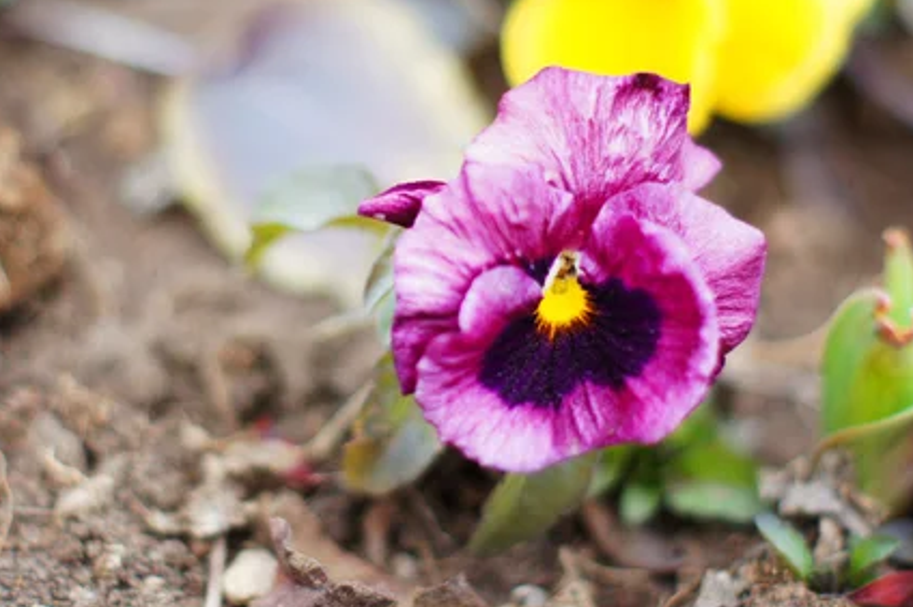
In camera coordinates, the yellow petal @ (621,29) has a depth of 34 cm.
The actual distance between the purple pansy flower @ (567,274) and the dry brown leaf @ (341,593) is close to 6 cm.
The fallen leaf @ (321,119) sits 36 cm from the camera.
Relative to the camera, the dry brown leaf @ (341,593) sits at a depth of 25 cm.
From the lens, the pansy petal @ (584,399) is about 23 cm away.
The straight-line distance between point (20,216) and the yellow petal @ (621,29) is 12 cm.
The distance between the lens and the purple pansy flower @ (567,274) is 24 cm.
